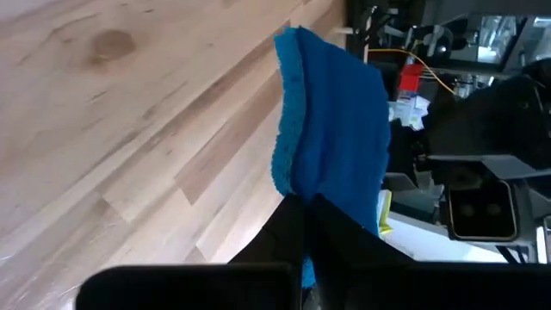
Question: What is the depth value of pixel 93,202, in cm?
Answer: 17.5 centimetres

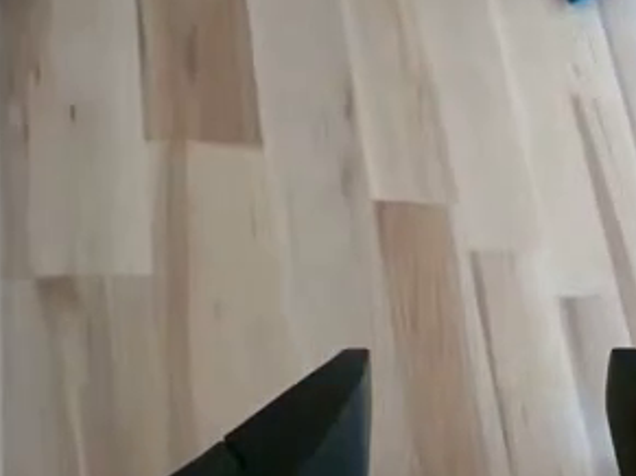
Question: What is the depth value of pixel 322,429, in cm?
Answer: 7.7 centimetres

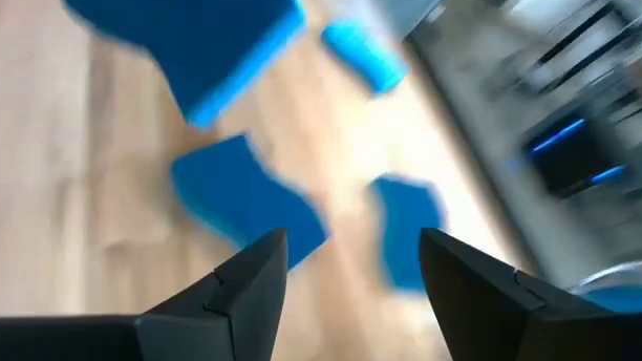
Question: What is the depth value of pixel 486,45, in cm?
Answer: 373.0 centimetres

